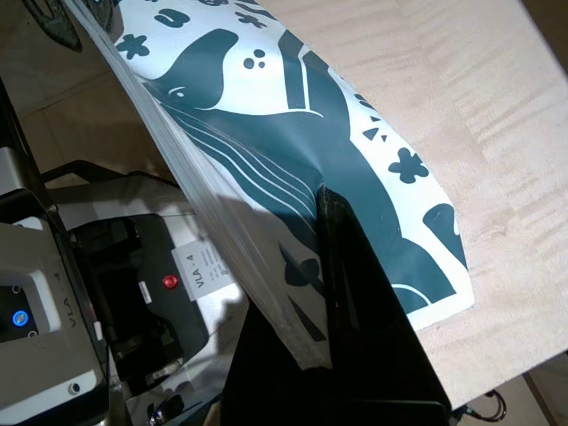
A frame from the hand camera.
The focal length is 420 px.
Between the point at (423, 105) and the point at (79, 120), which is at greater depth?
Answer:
the point at (79, 120)
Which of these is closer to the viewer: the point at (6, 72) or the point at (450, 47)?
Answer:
the point at (450, 47)
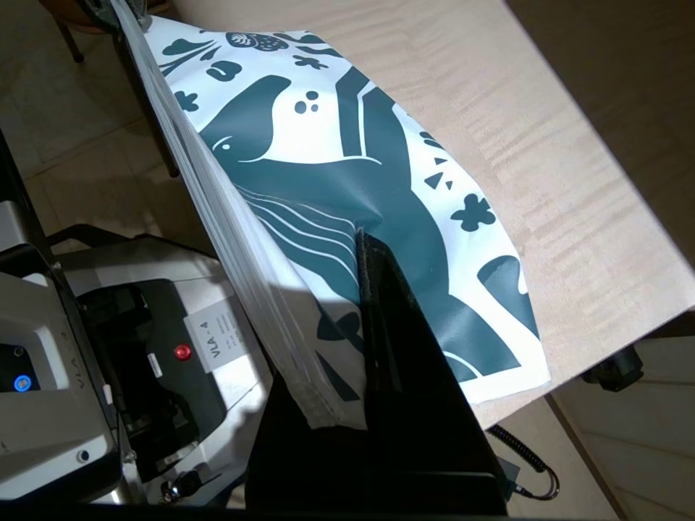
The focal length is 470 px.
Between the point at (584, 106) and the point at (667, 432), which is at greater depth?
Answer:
the point at (667, 432)
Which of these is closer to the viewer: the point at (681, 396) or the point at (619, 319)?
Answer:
the point at (619, 319)
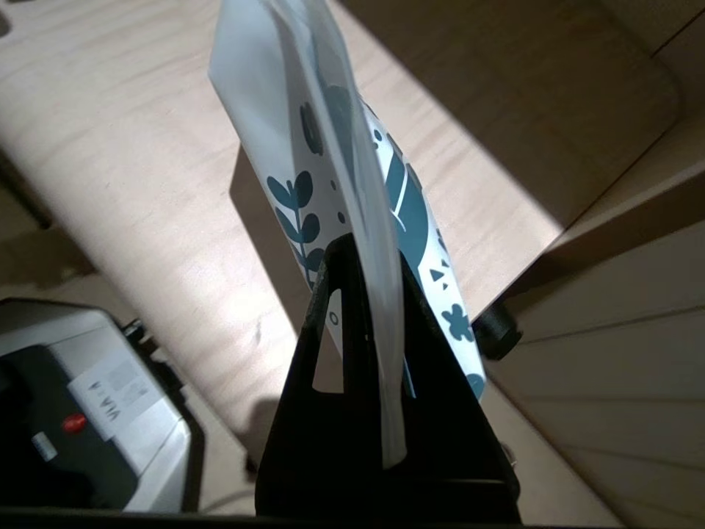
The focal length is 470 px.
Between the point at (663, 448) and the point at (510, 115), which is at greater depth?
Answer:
the point at (663, 448)
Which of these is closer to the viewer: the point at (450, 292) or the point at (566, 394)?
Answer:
the point at (450, 292)
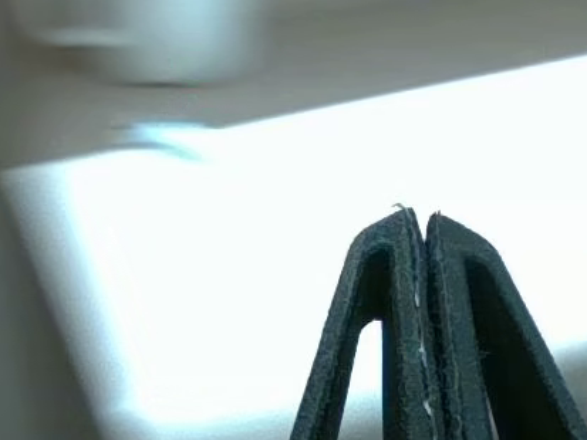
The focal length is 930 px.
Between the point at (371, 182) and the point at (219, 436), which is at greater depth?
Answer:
the point at (371, 182)
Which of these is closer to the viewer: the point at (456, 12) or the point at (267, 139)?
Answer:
the point at (267, 139)
